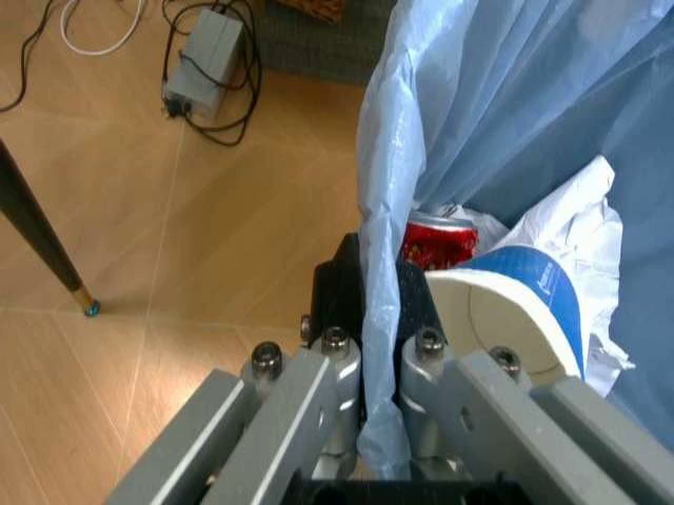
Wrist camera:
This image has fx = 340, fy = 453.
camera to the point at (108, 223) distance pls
roughly 82.1 cm
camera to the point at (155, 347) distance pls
roughly 75.7 cm
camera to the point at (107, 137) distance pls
roughly 88.9 cm
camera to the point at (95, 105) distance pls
roughly 90.9 cm
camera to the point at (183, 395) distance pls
roughly 73.8 cm
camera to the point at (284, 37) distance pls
roughly 96.4 cm
